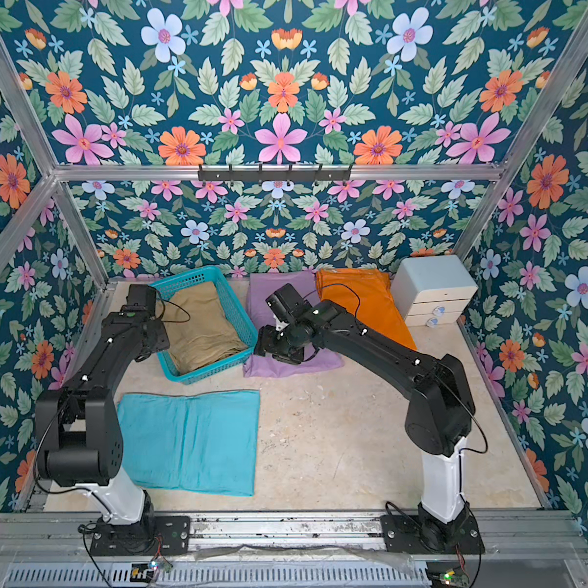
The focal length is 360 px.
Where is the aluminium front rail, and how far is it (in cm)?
(36, 549), 73.9 cm
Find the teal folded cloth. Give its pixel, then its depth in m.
(207, 442), 0.862 m
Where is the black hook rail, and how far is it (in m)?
(260, 175), 0.940 m
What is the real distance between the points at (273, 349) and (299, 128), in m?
0.545
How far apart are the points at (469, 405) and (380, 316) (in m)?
0.589
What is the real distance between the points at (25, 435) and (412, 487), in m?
0.930
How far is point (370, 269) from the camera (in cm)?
123.6
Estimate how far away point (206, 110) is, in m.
0.848
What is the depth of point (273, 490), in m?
0.813
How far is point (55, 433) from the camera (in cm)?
46.5
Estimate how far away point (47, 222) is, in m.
0.973
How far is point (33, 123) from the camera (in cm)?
85.4
